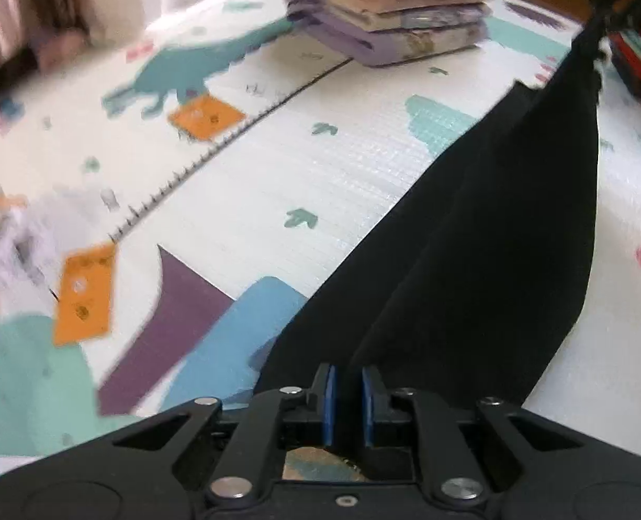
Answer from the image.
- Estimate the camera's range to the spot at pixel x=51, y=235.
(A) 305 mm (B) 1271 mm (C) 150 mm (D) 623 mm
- (A) 305 mm
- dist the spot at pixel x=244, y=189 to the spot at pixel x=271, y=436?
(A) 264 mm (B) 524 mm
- (A) 264 mm
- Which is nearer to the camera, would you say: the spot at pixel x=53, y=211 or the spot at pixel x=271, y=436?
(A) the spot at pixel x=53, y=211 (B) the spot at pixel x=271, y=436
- (B) the spot at pixel x=271, y=436
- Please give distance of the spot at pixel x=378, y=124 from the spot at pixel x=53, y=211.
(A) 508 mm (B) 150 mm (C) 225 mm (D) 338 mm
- (D) 338 mm
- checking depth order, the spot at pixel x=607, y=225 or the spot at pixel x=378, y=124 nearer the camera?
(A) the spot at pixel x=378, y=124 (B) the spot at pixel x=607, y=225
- (B) the spot at pixel x=607, y=225
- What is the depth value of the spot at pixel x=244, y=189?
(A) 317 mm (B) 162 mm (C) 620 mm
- (A) 317 mm
